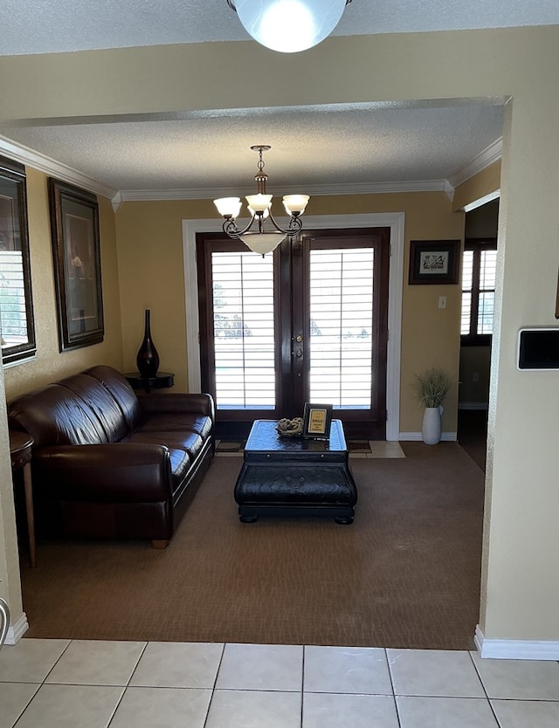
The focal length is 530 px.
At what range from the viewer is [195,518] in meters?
3.55

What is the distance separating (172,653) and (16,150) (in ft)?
10.0

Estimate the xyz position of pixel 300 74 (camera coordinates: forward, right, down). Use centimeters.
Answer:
(197, 8, -107)

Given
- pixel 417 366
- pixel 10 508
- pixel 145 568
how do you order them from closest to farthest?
pixel 10 508
pixel 145 568
pixel 417 366

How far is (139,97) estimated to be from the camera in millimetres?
2031

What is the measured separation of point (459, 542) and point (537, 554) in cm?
105

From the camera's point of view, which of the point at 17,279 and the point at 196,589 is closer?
the point at 196,589

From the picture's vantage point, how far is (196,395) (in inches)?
182

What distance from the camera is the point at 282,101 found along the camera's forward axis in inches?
78.4

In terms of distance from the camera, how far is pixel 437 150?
3.62 meters

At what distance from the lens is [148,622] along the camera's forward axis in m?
2.47

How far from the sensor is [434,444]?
507 centimetres

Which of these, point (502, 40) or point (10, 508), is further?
point (10, 508)

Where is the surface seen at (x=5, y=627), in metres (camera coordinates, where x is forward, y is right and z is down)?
(1.31, -0.67, 0.65)

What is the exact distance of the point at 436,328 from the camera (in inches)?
199

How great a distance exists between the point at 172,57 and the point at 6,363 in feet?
6.93

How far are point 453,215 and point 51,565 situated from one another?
426 centimetres

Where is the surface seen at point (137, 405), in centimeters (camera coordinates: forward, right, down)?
(446, -119, 35)

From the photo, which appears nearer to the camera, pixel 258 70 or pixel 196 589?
pixel 258 70

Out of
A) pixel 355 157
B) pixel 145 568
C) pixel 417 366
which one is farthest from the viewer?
pixel 417 366

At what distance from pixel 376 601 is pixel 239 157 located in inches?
116

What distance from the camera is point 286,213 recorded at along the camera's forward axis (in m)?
5.01

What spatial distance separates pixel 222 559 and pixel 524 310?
2079mm
